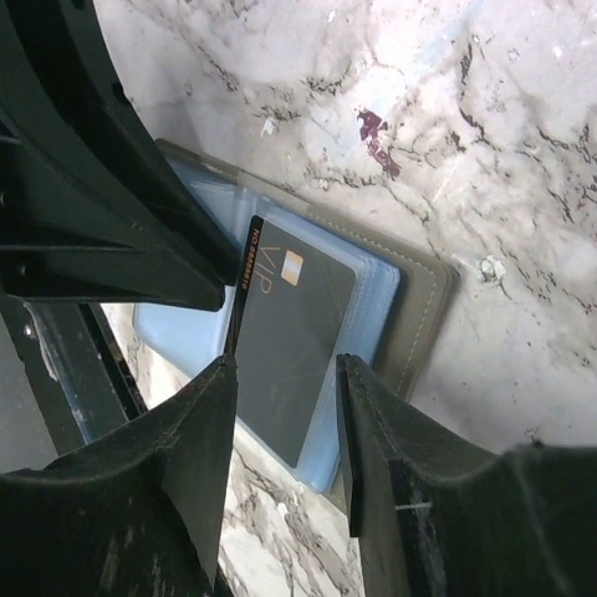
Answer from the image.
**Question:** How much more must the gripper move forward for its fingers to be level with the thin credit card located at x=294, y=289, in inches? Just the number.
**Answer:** 1.4

